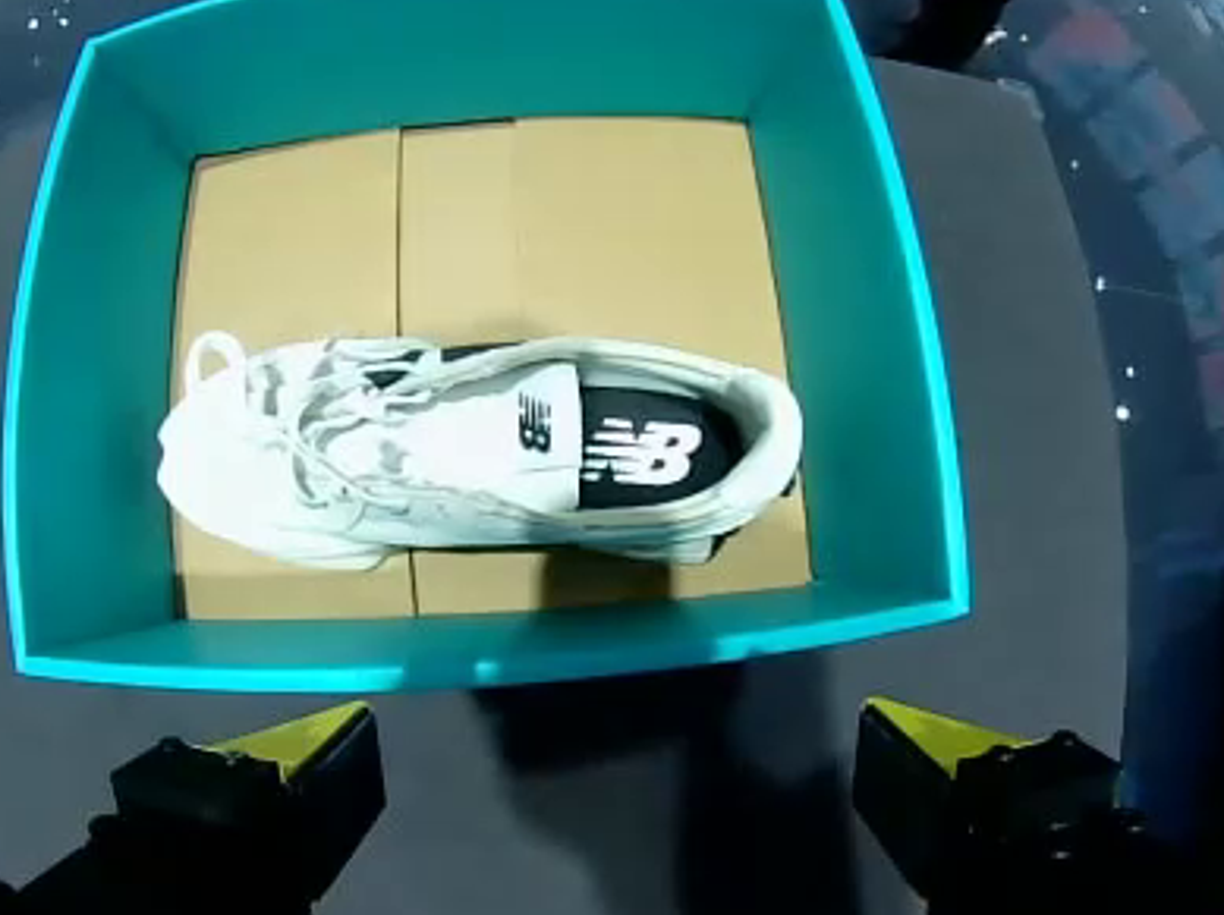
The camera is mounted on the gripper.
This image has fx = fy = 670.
breadth of the white sneaker (centimetres)	8
the white sneaker depth estimate (centimetres)	24
